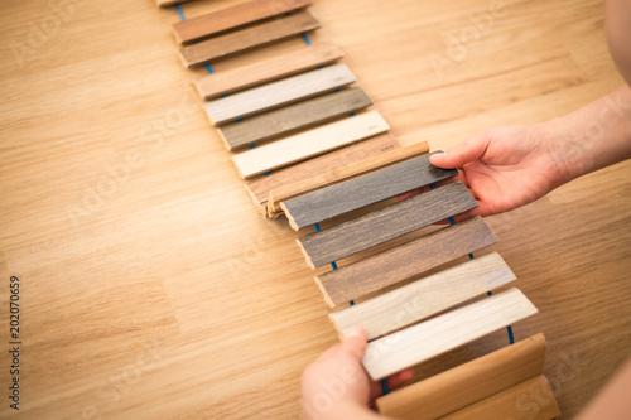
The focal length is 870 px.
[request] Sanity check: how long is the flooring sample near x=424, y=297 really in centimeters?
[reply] 18.8 cm
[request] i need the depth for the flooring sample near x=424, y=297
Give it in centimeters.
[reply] 89.9 cm
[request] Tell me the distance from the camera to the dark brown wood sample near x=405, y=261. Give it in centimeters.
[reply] 91.8 cm
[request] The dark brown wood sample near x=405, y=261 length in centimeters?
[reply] 18.7 cm
